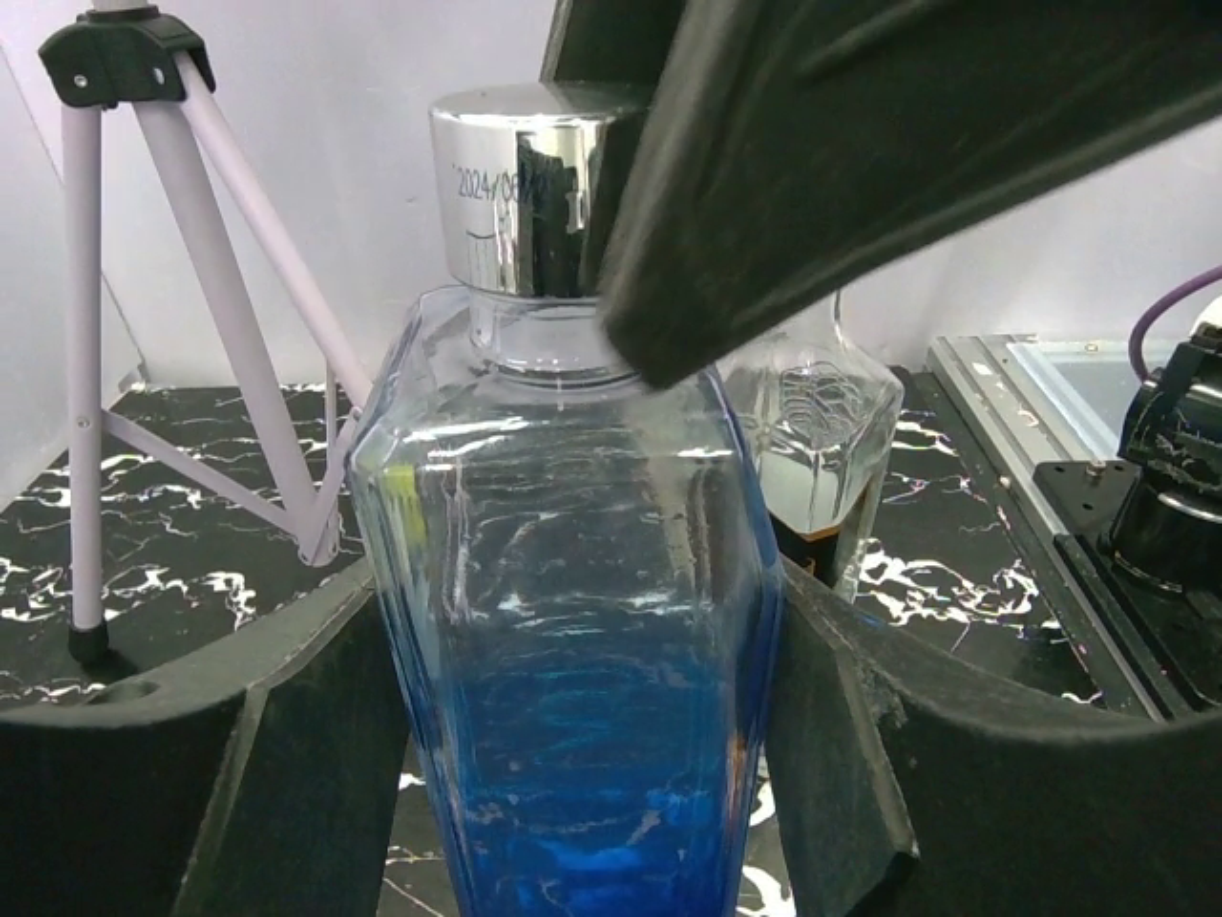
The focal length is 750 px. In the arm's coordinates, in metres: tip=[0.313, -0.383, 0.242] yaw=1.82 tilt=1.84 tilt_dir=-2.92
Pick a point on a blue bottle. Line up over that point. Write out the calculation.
Blue bottle: pixel (566, 530)
Going straight down, the gripper lands: below the picture
Offset right in the picture ≈ 0.001 m
Offset up in the picture ≈ -0.041 m, after correcting for the viewing angle (in raw pixels, the point is above the landing spot)
Picture right, in the arm's axes = (cos(yaw), sin(yaw)) = (cos(1.82), sin(1.82)) = (-0.247, 0.969)
Picture up, in the arm's axes = (-sin(yaw), cos(yaw)) = (-0.969, -0.247)
Move = offset right × picture right + offset up × picture up = 0.001 × (-0.247, 0.969) + (-0.041) × (-0.969, -0.247) = (0.039, 0.011) m
Goal = tip + move = (0.313, -0.383) + (0.039, 0.011) = (0.352, -0.372) m
Length of the move = √(0.039² + 0.011²) = 0.041 m
Already lined up (within 0.02 m)? 0.041 ≥ 0.02, so no
